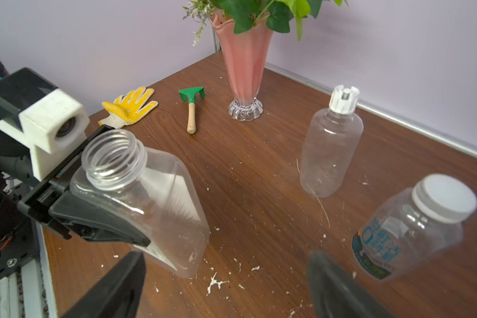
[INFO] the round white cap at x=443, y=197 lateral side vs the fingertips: right
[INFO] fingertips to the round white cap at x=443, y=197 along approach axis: 9 centimeters
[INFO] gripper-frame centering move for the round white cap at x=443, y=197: 21 centimeters right, 4 centimeters down
